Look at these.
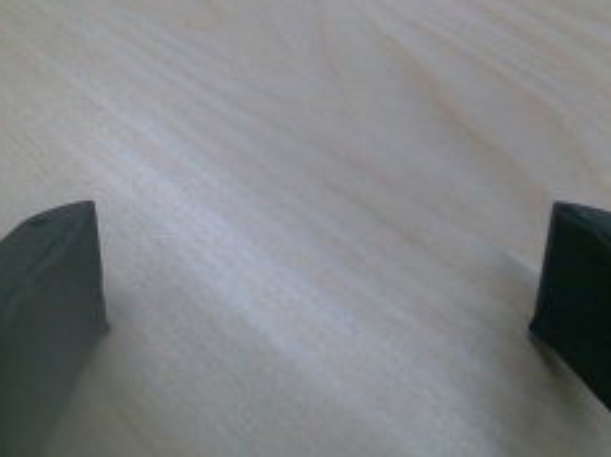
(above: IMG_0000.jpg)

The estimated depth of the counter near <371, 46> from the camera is 0.134 meters.
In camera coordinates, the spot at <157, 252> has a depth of 0.108 meters.
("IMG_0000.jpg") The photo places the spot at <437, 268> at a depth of 0.110 meters.
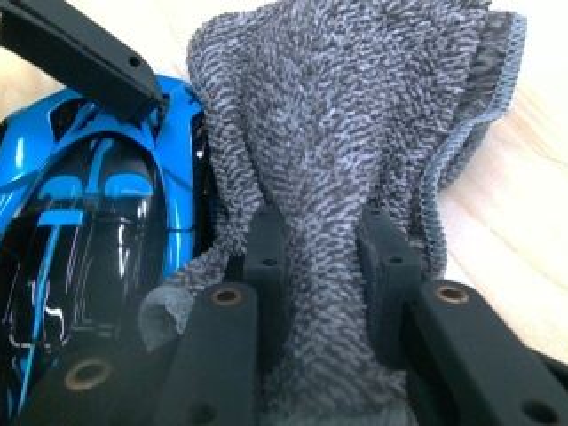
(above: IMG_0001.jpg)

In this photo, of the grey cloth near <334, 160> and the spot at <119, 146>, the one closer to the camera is the grey cloth near <334, 160>.
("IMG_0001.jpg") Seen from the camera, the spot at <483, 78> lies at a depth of 0.091 meters.
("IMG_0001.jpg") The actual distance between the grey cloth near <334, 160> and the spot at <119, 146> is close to 0.068 meters.
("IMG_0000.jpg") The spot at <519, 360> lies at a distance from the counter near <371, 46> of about 0.076 meters.
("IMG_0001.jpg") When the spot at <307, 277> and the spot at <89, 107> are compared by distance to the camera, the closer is the spot at <307, 277>.
